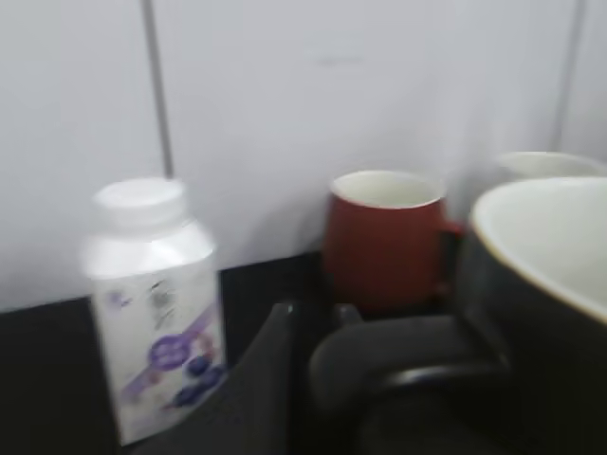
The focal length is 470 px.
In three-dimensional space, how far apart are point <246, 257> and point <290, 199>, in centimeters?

Around 6.0 centimeters.

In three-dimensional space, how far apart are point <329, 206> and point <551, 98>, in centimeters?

Around 28.5 centimeters.

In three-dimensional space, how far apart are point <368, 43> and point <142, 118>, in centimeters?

Around 18.2 centimeters.

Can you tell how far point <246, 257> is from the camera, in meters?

Maybe 0.385 meters.

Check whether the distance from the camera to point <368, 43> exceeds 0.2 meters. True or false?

True

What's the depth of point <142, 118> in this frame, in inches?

It's 12.5 inches away.

